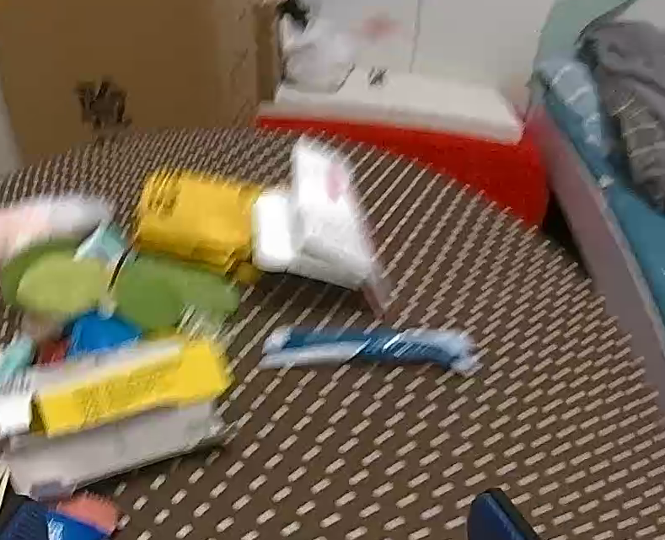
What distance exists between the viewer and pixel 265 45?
1172 mm

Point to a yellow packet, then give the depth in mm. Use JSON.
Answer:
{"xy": [199, 220], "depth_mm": 286}

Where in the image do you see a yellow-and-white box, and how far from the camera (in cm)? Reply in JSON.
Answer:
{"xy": [120, 399], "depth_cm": 16.9}

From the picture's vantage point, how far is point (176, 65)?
0.81 meters

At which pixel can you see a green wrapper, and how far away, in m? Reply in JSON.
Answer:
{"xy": [120, 286], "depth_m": 0.249}

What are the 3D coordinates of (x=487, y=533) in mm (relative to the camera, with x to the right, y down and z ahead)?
(34, 53, 95)

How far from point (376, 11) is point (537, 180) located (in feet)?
2.12

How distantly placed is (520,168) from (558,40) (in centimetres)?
46.3

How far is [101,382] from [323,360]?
0.11 meters

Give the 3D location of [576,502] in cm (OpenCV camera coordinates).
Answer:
(11.6, 10.0, 20.3)

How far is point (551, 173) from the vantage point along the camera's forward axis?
4.318 feet

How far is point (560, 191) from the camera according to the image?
4.111ft

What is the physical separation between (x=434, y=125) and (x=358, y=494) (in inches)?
46.93

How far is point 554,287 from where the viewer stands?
1.021ft

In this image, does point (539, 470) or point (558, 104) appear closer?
point (539, 470)

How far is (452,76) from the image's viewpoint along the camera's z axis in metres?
1.48

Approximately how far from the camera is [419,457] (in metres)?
0.22

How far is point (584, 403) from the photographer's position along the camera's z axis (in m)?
0.24

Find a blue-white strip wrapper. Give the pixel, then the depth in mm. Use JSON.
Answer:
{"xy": [368, 347], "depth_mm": 252}

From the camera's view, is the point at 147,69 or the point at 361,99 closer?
the point at 147,69

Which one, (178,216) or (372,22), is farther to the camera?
(372,22)
